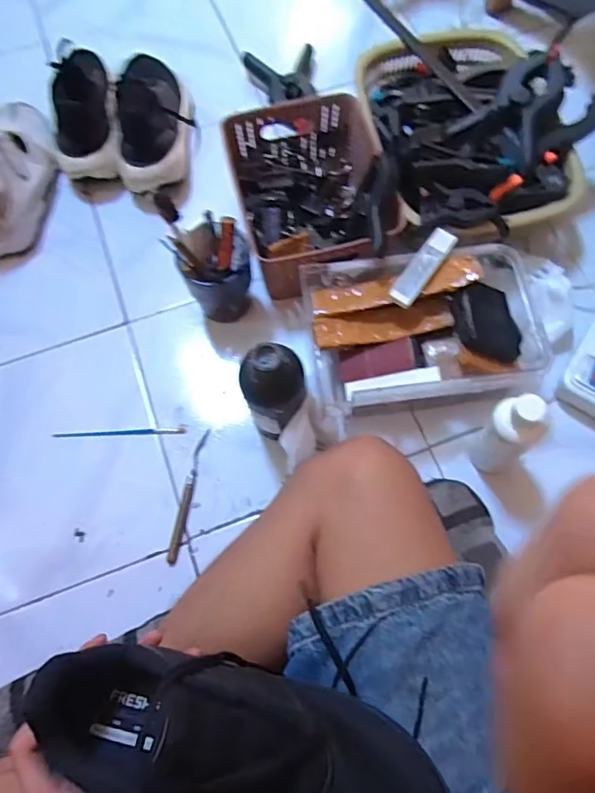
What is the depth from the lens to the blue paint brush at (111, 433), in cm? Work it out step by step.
Opposite edges: (51, 435), (186, 430)
Real span across the view ≈ 16.6 cm
Apparent span = √((186 − 51)² + (435 − 430)²) = 135 px
Focal length ≈ 510 px
Depth = focal length × real span / apparent span = 510 × 16.6 / 135 = 62.7 cm
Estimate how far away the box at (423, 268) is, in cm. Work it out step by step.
Opposite edges: (449, 232), (394, 303)
Real span across the view ≈ 10.1 cm
Apparent span = √((449 − 394)² + (303 − 232)²) = 90 px
Depth = focal length × real span / apparent span = 510 × 10.1 / 90 = 57.2 cm
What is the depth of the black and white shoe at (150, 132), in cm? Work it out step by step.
Opposite edges: (146, 54), (153, 192)
Real span across the view ≈ 20.7 cm
Apparent span = √((153 − 146)² + (192 − 54)²) = 138 px
Depth = focal length × real span / apparent span = 510 × 20.7 / 138 = 76.5 cm
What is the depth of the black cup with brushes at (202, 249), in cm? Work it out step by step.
Opposite edges: (161, 192), (234, 321)
Real span across the view ≈ 18.1 cm
Apparent span = √((234 − 161)² + (321 − 192)²) = 148 px
Depth = focal length × real span / apparent span = 510 × 18.1 / 148 = 62.4 cm
